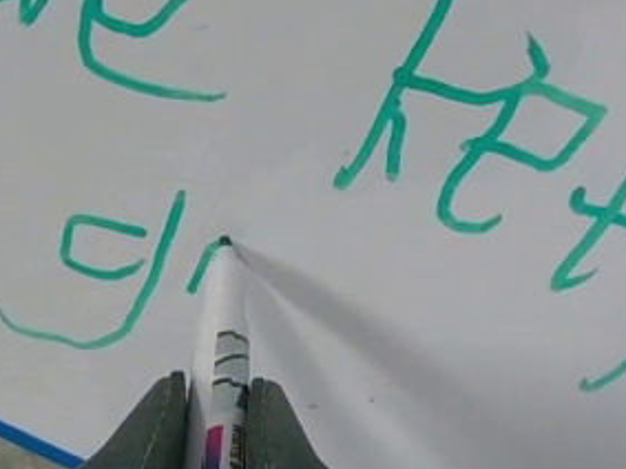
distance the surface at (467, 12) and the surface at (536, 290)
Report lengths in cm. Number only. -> 6.0
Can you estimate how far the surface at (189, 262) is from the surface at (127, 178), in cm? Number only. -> 2.4
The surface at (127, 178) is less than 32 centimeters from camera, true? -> Yes.
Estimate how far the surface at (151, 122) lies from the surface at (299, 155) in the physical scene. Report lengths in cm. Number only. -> 3.2
